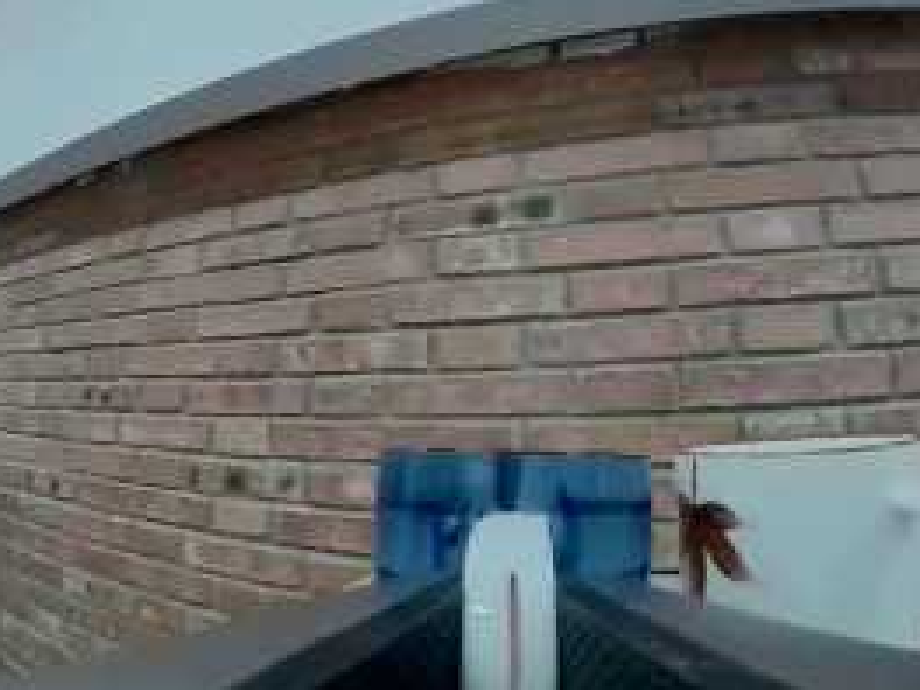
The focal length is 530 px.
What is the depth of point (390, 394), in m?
0.65
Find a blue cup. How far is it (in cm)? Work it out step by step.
Location: (432, 495)
Endpoints: (376, 514), (648, 514)
Span in the image = 648 - 376 = 272 px
Actual span ≈ 7.5 cm
Depth = focal length × actual span / span in the image = 530 × 7.5 / 272 = 14.6 cm
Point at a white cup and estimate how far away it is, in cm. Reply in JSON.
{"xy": [799, 530], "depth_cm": 11.3}
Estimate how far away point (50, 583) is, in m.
0.79
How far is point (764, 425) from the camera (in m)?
0.52
